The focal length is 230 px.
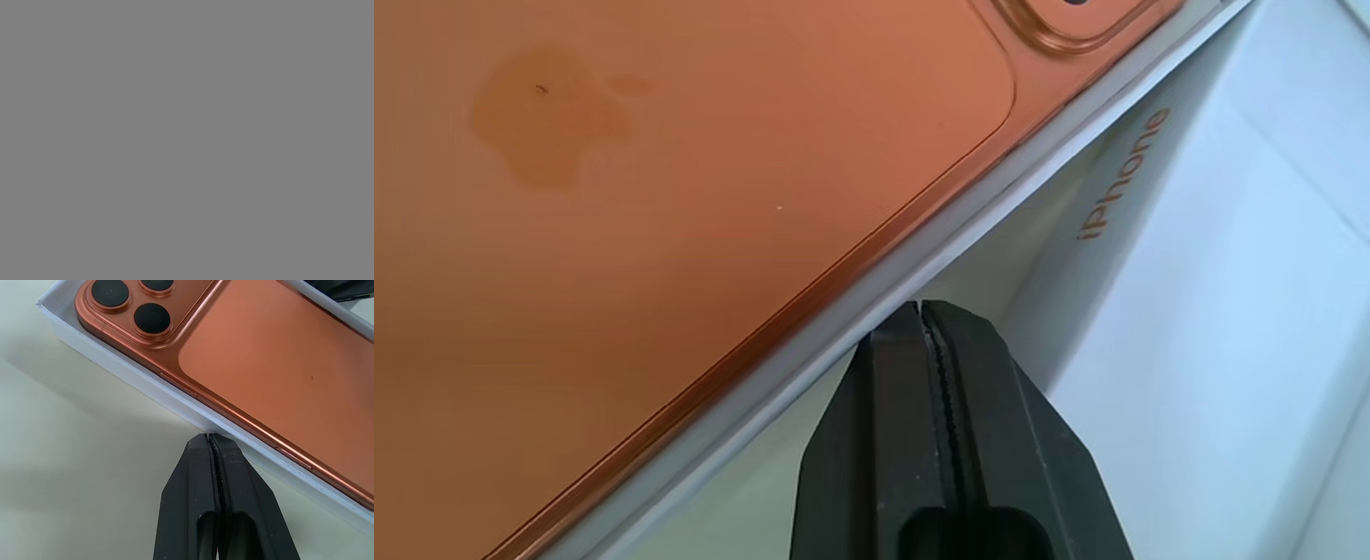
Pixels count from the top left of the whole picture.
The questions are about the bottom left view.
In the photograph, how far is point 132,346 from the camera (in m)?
0.08

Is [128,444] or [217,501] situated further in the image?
[128,444]

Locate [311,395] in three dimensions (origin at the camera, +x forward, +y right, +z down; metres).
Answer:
(0.096, 0.052, -0.011)

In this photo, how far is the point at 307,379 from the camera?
9.8 cm

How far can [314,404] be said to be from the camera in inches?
3.75

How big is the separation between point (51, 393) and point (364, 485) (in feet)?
0.43

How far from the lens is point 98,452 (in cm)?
9.4

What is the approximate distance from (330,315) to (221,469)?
0.10 m

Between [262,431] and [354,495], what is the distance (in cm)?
4.6

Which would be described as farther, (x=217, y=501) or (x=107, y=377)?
(x=107, y=377)

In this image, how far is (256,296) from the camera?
0.340ft

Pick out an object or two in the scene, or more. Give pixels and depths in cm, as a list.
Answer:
- phone (280,367): 9.7 cm
- white box (147,385): 9.2 cm

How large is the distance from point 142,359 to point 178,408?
25 mm

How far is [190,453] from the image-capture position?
78 mm

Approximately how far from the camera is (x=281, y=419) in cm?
9.0

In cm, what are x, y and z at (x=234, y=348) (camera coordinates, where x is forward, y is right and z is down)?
(9.4, 1.9, -3.0)

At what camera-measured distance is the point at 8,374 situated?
3.65 inches
